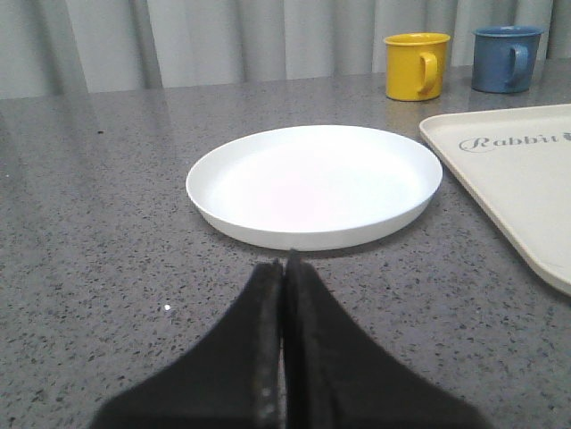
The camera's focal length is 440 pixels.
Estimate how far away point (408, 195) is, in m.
0.315
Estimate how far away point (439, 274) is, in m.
0.237
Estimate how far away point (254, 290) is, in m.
0.098
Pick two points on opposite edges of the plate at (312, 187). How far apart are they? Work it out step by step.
Physical size ≈ 17.1 cm
Opposite edges: (186, 187), (436, 187)
Size in pixels = 436 - 186 = 250 px
